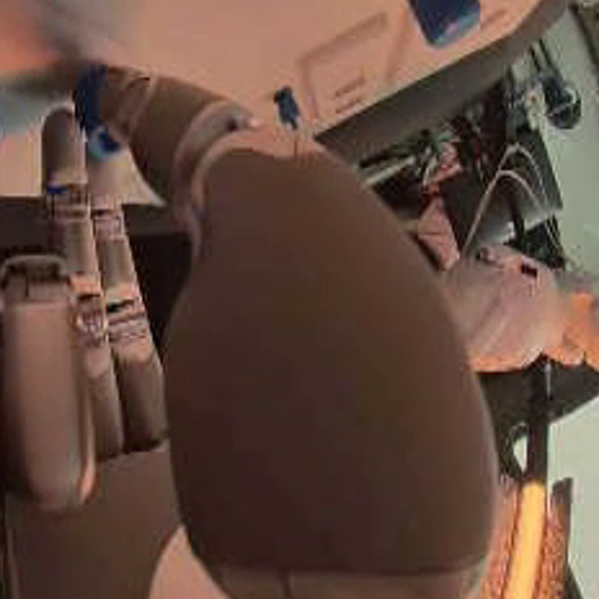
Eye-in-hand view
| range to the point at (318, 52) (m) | 0.169 |
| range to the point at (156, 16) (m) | 0.089 |
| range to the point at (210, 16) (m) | 0.103 |
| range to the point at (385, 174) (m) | 1.561 |
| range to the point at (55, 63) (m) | 0.081 |
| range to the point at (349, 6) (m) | 0.137 |
